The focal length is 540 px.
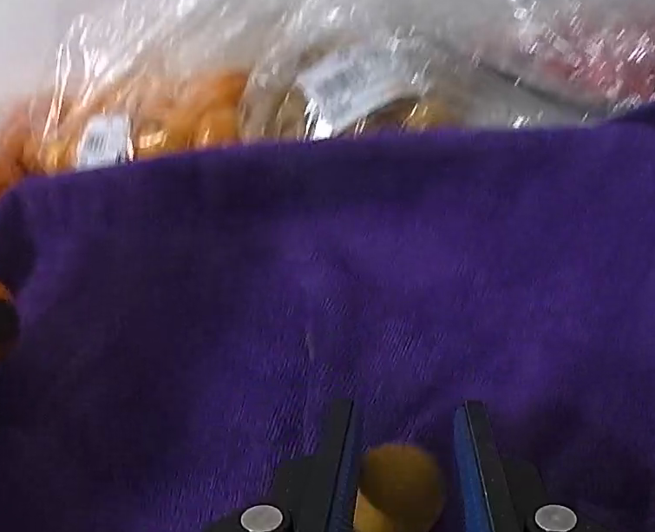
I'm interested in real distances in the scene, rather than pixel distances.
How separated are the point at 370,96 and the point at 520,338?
0.428 ft

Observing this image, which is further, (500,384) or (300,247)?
(300,247)

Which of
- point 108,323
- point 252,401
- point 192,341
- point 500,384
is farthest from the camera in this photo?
point 108,323

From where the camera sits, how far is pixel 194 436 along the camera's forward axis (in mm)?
165

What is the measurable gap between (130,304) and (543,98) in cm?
19.5

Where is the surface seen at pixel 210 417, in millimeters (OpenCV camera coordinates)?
(-39, 49, 168)

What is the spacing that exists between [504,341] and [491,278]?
26 mm

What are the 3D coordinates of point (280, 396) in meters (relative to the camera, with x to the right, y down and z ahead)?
(-0.015, 0.041, 0.166)

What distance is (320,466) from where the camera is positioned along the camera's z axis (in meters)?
0.094

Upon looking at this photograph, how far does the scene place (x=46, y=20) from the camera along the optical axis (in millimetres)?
351

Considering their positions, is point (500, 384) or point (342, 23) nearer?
point (500, 384)

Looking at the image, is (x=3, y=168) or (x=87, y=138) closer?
(x=87, y=138)

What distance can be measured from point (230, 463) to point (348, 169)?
0.115 m

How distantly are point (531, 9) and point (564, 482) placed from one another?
0.198 metres

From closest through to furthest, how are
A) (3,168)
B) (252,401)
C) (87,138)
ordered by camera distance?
(252,401)
(87,138)
(3,168)

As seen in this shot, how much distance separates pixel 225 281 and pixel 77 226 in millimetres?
108

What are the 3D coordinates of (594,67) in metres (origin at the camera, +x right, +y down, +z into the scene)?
(0.111, -0.086, 0.196)

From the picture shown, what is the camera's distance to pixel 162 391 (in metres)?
0.182

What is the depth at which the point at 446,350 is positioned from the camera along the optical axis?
16.0cm

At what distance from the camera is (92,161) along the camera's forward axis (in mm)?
294

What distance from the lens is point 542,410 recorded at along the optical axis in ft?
0.442

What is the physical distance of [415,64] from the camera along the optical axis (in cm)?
21.7

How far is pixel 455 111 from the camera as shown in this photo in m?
0.211
